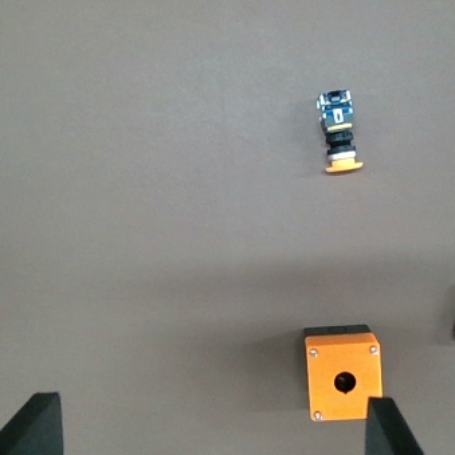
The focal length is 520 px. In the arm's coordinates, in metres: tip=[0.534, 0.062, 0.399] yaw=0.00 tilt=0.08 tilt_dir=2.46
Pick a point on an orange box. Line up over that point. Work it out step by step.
Orange box: pixel (344, 353)
Where the gripper would land: (261, 250)
Offset right in the picture ≈ 0.082 m
Offset up in the picture ≈ -0.095 m
Picture right, in the arm's axes = (cos(yaw), sin(yaw)) = (cos(0.00), sin(0.00)) = (1.000, 0.000)
Picture up, in the arm's axes = (-sin(yaw), cos(yaw)) = (0.000, 1.000)
Move = offset right · picture right + offset up · picture up = 0.082 · (1.000, 0.000) + (-0.095) · (0.000, 1.000) = (0.082, -0.095) m
Goal = tip + move = (0.534, 0.062) + (0.082, -0.095) = (0.616, -0.033) m
Length of the move = √(0.082² + (-0.095)²) = 0.125 m
Lined up before the move (within 0.02 m)? 0.125 ≥ 0.02, so no
